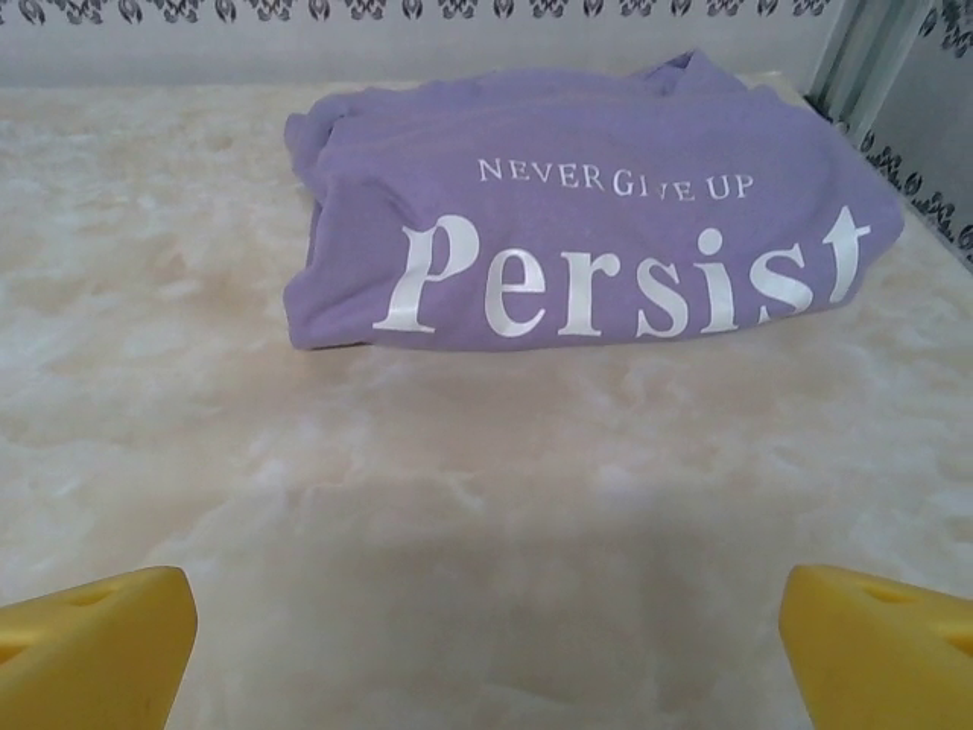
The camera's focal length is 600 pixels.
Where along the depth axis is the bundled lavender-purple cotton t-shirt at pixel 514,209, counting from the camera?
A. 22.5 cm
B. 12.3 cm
A

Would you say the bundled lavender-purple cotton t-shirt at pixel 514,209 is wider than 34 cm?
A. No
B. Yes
A

